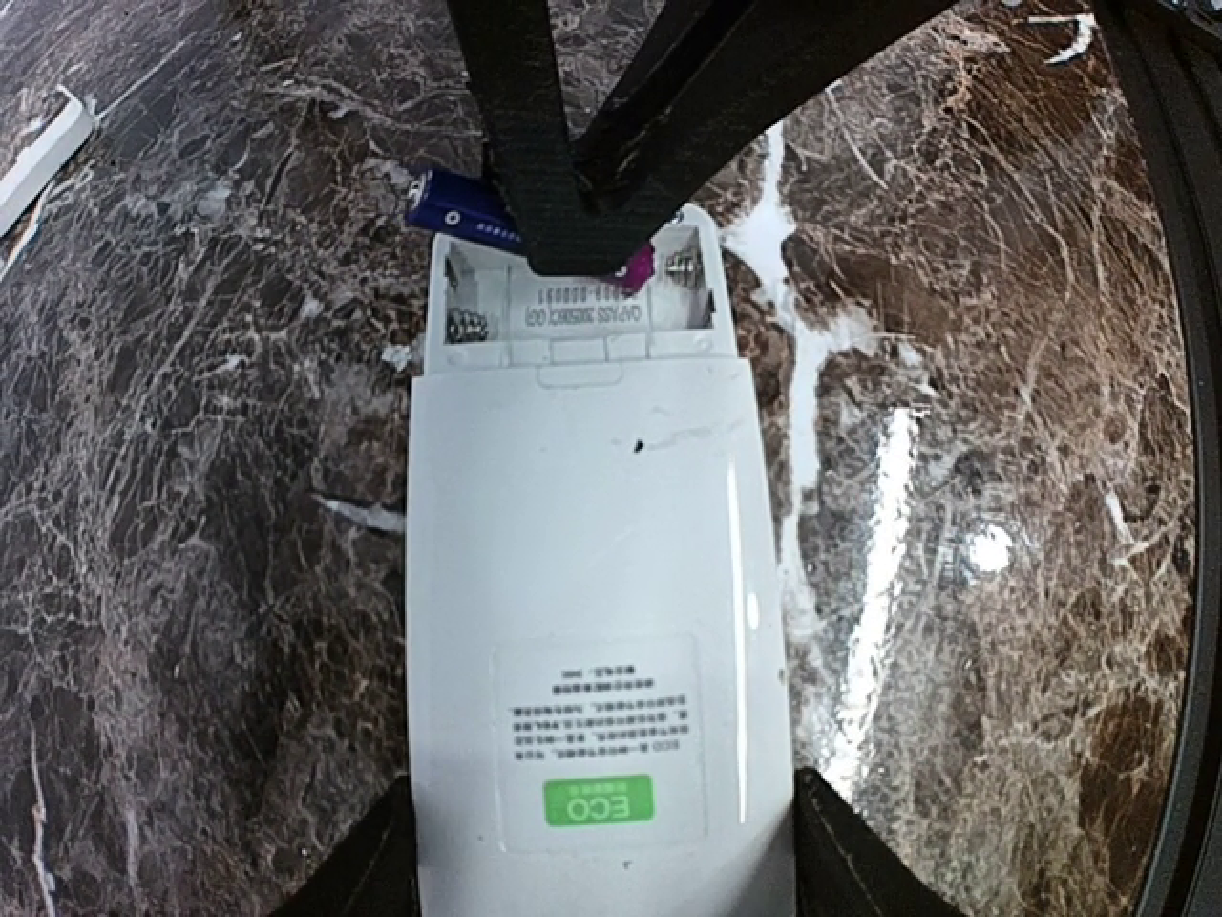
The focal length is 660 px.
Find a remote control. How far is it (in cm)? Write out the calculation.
Pixel: (583, 574)
Endpoints: (405, 574), (774, 560)
Apparent size = sqrt((774 - 405)^2 + (574 - 560)^2) = 369 px
True size: about 5.3 cm
Distance = focal length * true size / apparent size = 660 * 5.3 / 369 = 9.5 cm
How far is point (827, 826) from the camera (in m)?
0.075
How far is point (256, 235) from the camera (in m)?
0.134
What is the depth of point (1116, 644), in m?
0.097
